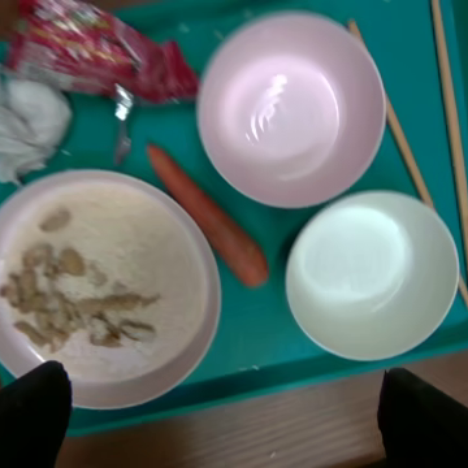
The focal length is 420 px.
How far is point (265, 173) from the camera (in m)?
0.303
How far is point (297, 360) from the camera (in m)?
0.349
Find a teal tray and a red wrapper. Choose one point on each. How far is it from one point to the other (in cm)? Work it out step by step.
Teal tray: pixel (264, 359), depth ≈ 34.9 cm
Red wrapper: pixel (76, 51), depth ≈ 27.7 cm
Offset across the image ≈ 26.0 cm
Depth offset = 34.9 - 27.7 = 7.2 cm
Total distance = √(offset across the image² + depth offset²) = √(26.0² + 7.2²) = 27.0 cm
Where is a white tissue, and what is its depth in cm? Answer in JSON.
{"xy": [26, 111], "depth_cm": 28.4}
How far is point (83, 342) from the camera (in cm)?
33.7
